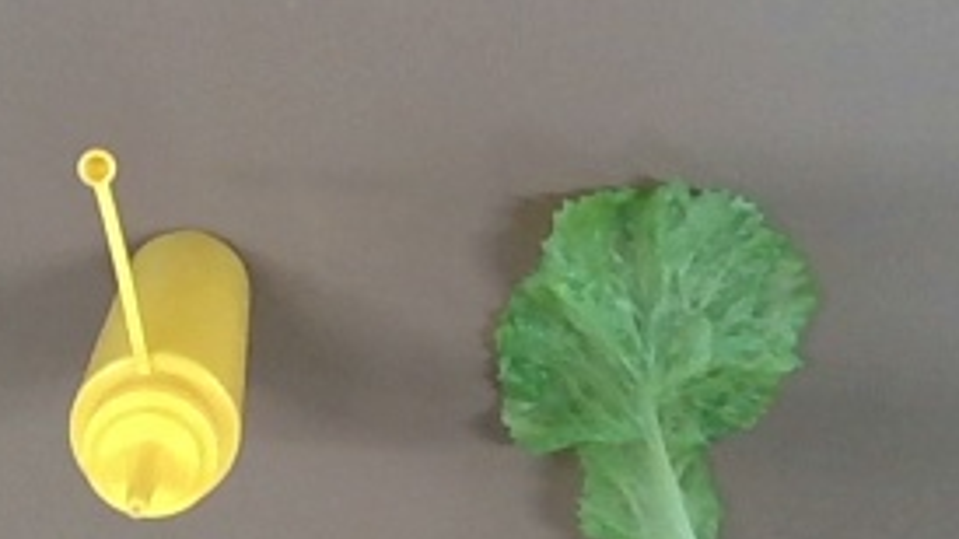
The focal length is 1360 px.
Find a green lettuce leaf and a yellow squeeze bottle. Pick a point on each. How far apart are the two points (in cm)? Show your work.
Green lettuce leaf: pixel (649, 337), depth ≈ 50.0 cm
Yellow squeeze bottle: pixel (166, 379), depth ≈ 37.3 cm
Difference in the image plane ≈ 16.6 cm
Depth difference = 50.0 − 37.3 = 12.7 cm
Straight-line distance = √(difference in the image plane² + depth difference²) = √(16.6² + 12.7²) = 20.9 cm
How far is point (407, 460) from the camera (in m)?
0.530
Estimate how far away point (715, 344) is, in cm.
50.3
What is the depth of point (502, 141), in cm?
50.3
